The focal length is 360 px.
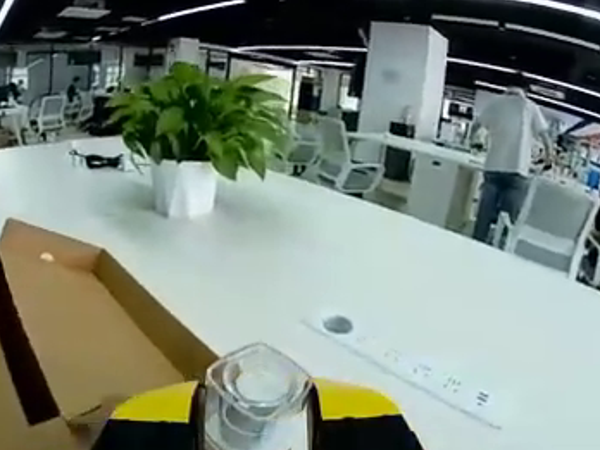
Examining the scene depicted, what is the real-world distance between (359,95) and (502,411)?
20.597ft

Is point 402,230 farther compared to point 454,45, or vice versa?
point 454,45

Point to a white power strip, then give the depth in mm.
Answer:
[400, 361], 408 mm

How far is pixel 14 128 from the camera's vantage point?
4.20 meters

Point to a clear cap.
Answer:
(250, 425)

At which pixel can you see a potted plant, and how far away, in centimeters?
[190,137], 66.4 centimeters

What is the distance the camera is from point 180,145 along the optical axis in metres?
0.66

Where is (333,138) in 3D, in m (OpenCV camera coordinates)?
(0.290, -0.721, 2.991)

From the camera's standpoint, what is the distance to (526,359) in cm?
42.0

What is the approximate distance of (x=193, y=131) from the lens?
2.169 feet

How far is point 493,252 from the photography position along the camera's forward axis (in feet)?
2.65

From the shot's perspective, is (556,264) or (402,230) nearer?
(402,230)

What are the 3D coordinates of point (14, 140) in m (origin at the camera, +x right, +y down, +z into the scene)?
(-4.370, -1.343, 4.248)

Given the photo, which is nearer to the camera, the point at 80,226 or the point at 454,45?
the point at 80,226

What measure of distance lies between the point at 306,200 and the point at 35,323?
0.80 meters

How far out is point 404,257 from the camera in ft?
2.33

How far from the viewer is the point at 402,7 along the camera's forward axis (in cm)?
464.3

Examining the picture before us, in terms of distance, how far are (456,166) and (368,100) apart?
10.346 feet

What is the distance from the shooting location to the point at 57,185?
2.776ft

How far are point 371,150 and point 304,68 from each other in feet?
8.75
